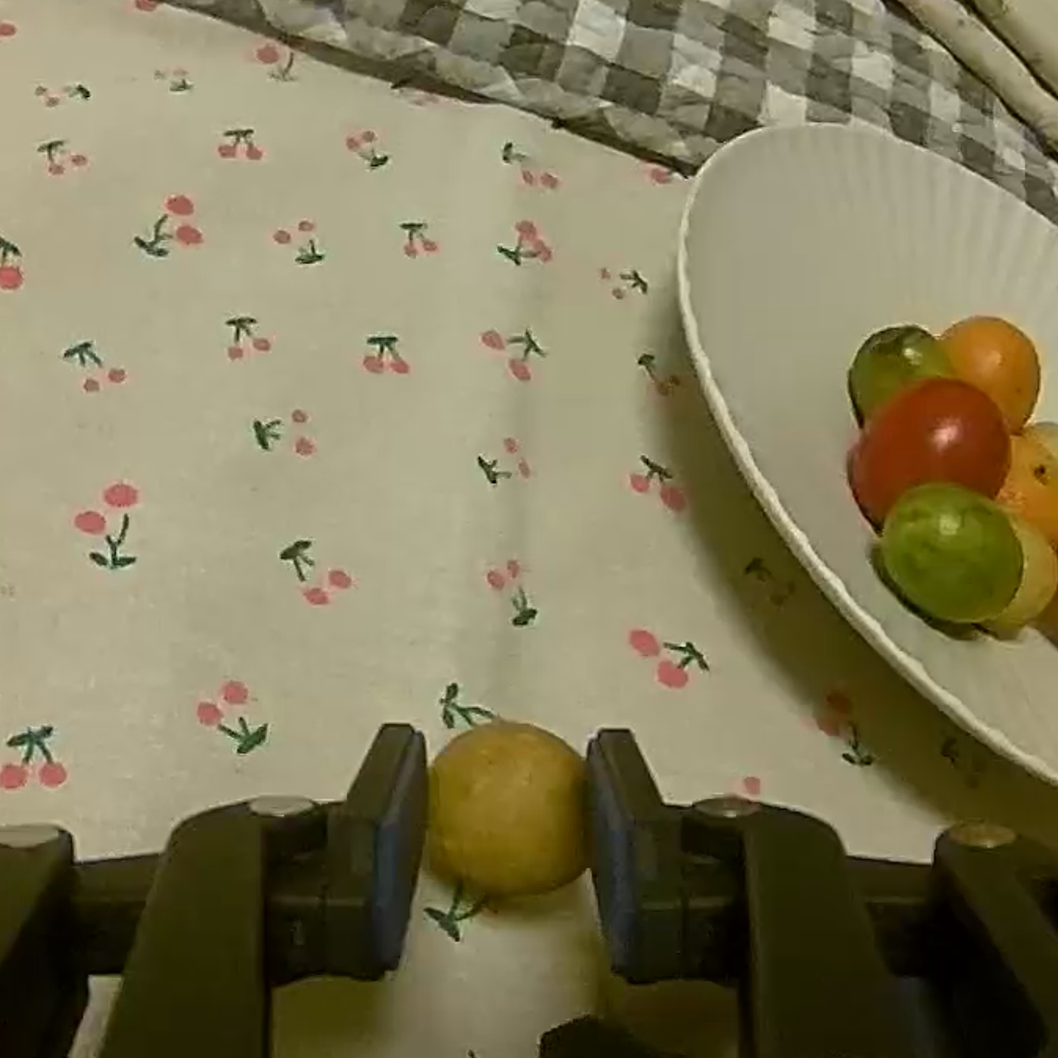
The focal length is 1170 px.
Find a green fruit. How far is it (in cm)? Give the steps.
Location: (955, 561)
Endpoints: (931, 616), (973, 491)
Apparent size = √((973 - 931)² + (616 - 491)²) = 132 px
True size ≈ 2.7 cm
Distance from the camera = focal length × true size / apparent size = 1170 × 2.7 / 132 = 23.9 cm
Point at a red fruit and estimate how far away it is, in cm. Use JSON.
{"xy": [936, 434], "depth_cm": 24.7}
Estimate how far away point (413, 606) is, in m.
0.21
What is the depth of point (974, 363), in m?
0.29
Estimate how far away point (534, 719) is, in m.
0.21
